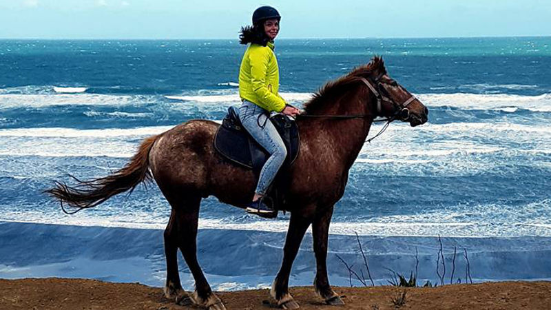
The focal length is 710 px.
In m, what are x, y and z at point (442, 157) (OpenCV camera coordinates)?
(5.23, 0.08, 22.33)

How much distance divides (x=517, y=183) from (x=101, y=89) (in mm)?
39527

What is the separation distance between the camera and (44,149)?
2416 cm

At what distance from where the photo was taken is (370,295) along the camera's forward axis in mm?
7898

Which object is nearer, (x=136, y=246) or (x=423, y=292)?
(x=423, y=292)

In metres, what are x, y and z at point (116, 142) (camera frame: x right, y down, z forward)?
(-5.80, -0.44, 26.06)

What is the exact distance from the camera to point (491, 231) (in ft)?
46.6

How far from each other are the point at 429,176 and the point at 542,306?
1257cm

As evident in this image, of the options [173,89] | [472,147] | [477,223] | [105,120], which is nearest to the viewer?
[477,223]

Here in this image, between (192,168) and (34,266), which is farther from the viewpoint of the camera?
(34,266)

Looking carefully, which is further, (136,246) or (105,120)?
(105,120)

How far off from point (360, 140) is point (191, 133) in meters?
1.73

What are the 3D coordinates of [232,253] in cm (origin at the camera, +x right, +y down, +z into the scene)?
(-79, 181, 1304)

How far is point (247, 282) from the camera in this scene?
38.2ft

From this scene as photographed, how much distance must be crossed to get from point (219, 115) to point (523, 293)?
1108 inches

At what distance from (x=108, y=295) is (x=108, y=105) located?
1335 inches

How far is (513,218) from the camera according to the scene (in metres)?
15.2

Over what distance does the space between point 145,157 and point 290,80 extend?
5500 centimetres

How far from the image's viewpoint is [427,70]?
252 feet

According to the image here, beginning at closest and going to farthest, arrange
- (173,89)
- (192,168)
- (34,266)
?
(192,168)
(34,266)
(173,89)

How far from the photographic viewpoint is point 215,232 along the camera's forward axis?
1426cm

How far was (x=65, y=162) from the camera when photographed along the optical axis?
70.6ft

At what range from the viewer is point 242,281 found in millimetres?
11688
